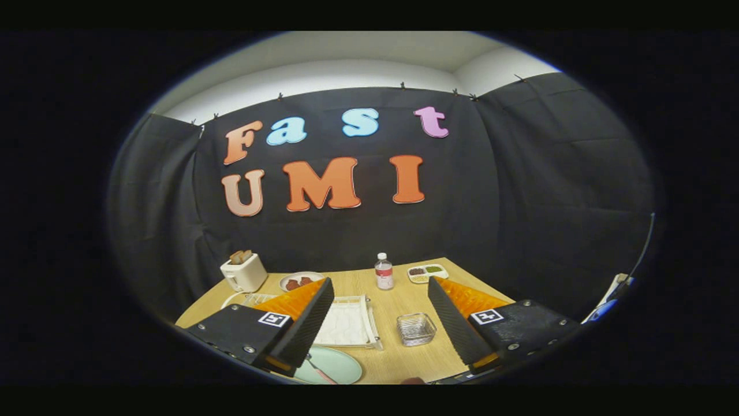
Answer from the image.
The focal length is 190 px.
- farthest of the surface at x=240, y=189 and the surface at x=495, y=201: the surface at x=495, y=201
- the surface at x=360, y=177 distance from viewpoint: 79.4 cm
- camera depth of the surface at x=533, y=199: 66.4 cm
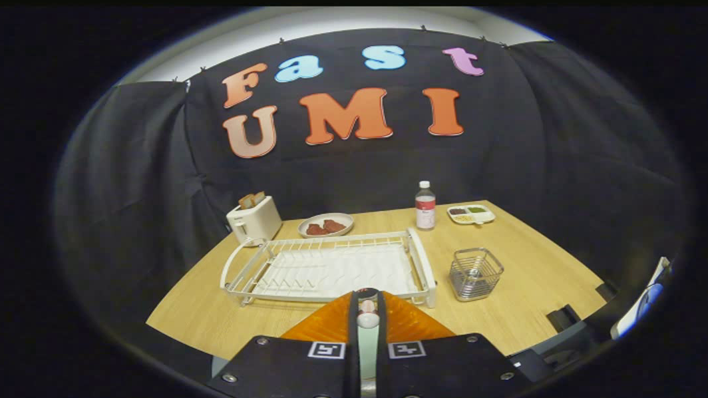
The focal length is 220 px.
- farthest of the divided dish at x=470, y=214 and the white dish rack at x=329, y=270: the divided dish
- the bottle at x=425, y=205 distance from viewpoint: 59.7 cm
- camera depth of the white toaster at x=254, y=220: 61.8 cm
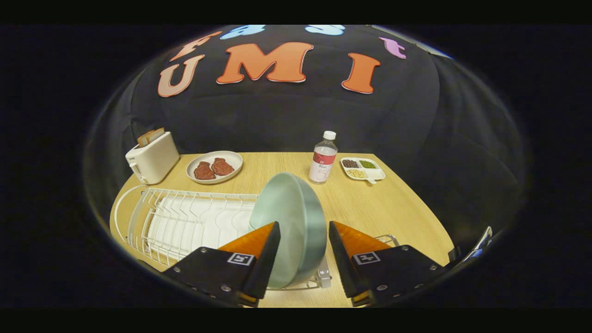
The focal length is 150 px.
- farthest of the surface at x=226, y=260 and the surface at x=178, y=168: the surface at x=178, y=168
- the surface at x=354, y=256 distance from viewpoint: 7.0 cm
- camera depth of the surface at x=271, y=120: 52.1 cm
